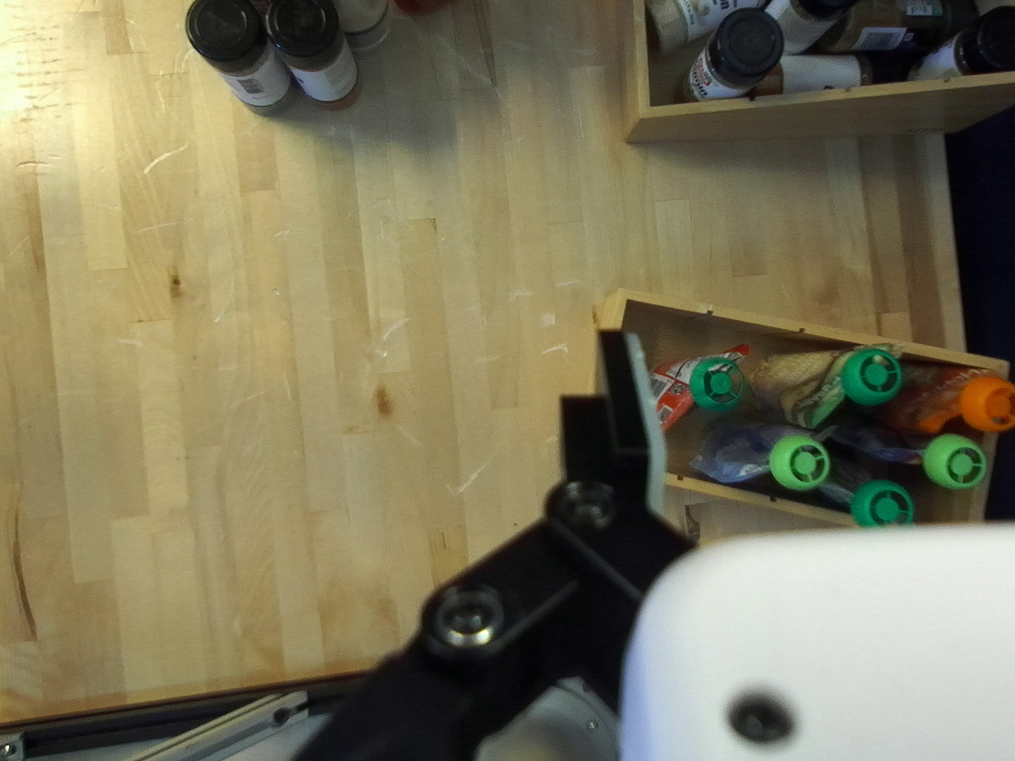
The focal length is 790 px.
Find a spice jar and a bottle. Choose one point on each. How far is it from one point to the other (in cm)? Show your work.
Spice jar: pixel (303, 23), depth ~ 48.0 cm
Bottle: pixel (222, 26), depth ~ 47.8 cm
Offset across the image ~ 4.8 cm
Depth offset = 48.0 - 47.8 = 0.2 cm
Total distance = sqrt(offset across the image**2 + depth offset**2) = sqrt(4.8**2 + 0.2**2) = 4.8 cm
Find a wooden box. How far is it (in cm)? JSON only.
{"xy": [947, 99], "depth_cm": 53.5}
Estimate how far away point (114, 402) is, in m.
0.573
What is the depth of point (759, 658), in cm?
7.7
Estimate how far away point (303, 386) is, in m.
0.585
